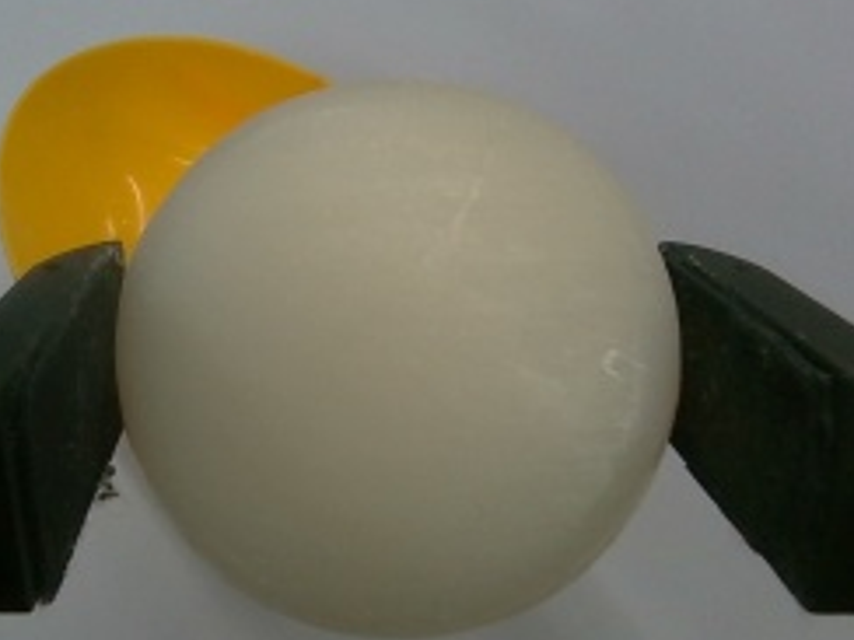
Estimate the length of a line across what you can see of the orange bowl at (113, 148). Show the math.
Physical span ≈ 6.3 cm
Edge pixels: (0, 236), (226, 42)
Apparent span = √((226 − 0)² + (236 − 42)²) = 298 px
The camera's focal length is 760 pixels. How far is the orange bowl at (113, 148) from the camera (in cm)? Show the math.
Depth = focal length × physical span / apparent span = 760 × 6.3 / 298 = 16.1 cm
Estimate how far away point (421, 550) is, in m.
0.080
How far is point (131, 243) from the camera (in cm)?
17.7
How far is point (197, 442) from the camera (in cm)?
8.6
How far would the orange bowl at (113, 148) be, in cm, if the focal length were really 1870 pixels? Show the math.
Depth = focal length × physical span / apparent span = 1870 × 6.3 / 298 = 39.5 cm
